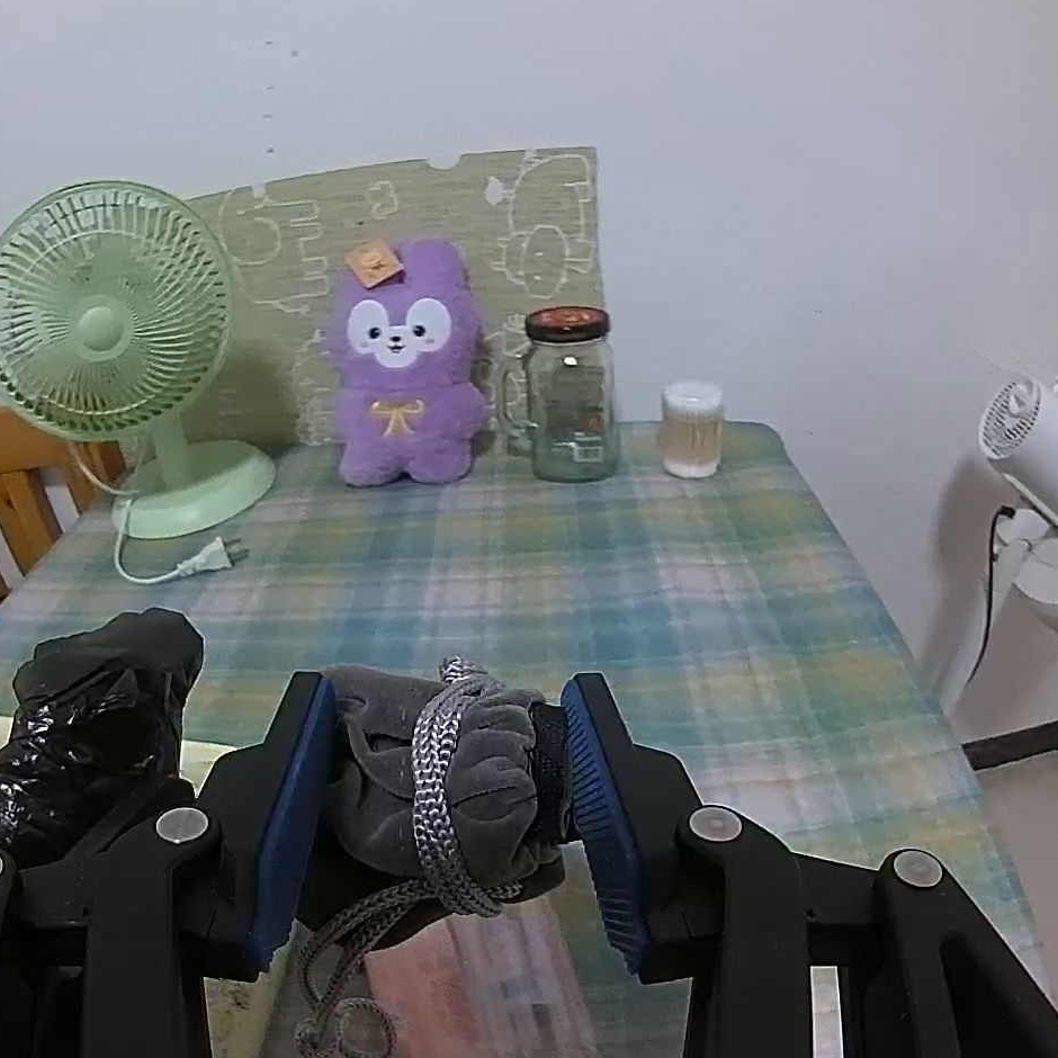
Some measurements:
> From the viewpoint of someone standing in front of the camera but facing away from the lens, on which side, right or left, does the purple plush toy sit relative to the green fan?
right
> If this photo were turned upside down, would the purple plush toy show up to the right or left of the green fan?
left
